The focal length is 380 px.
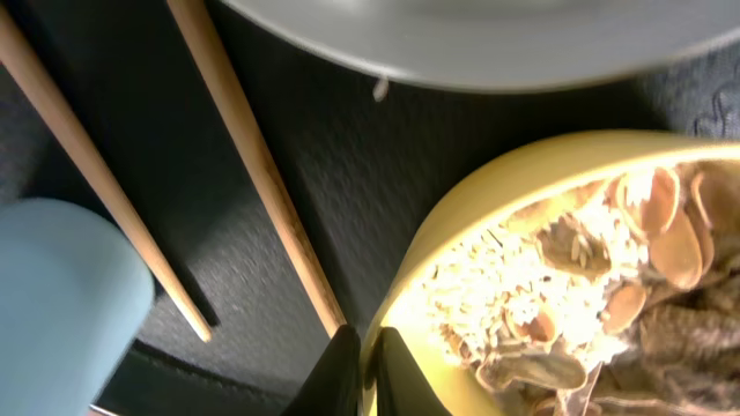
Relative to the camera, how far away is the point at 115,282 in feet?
0.388

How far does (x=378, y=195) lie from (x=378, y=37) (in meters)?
0.047

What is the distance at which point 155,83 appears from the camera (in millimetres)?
105

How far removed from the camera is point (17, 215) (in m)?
0.115

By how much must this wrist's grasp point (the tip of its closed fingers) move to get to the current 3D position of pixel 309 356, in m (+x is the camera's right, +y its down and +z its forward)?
(-0.023, 0.026, 0.057)

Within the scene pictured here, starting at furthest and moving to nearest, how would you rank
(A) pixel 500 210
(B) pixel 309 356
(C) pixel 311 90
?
(B) pixel 309 356 > (C) pixel 311 90 > (A) pixel 500 210

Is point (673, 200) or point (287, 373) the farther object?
point (287, 373)

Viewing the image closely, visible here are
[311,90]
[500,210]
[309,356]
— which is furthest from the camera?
[309,356]

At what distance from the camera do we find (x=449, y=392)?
0.377ft

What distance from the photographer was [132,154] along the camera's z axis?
116 mm

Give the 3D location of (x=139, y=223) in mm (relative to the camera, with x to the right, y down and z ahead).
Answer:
(-77, 6, 126)

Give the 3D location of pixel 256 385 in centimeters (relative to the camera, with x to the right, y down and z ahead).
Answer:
(-4.9, 7.9, 16.5)

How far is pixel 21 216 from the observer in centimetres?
11.4

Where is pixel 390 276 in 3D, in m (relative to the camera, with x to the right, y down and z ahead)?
(0.008, 0.024, 0.128)

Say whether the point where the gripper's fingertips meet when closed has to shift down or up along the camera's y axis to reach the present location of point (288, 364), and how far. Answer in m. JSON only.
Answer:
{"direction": "down", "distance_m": 0.031}

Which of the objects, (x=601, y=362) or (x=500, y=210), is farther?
(x=601, y=362)

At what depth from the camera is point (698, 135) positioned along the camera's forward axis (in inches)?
3.74

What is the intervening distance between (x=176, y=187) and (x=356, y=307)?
74mm

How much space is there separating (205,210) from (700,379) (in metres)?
0.153

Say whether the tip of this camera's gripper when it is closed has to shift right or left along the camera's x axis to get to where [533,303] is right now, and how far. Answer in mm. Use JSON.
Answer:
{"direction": "right", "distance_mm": 49}

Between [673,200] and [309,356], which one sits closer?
[673,200]

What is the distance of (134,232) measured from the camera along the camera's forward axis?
0.412 ft

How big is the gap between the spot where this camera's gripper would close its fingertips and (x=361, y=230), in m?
0.038

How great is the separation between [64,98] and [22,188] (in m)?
0.043

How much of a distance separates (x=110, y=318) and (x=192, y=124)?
6.5 cm

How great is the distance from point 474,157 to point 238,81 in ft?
0.224

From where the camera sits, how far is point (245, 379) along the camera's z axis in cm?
16.4
